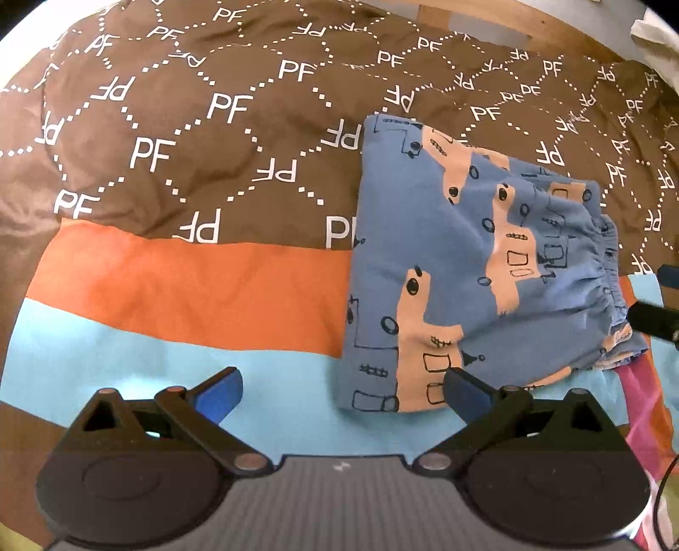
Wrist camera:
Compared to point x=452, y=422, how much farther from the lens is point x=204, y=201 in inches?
1.9
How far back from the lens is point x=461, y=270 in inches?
6.7
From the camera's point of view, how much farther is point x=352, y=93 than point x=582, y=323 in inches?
3.0
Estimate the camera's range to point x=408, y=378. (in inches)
5.7
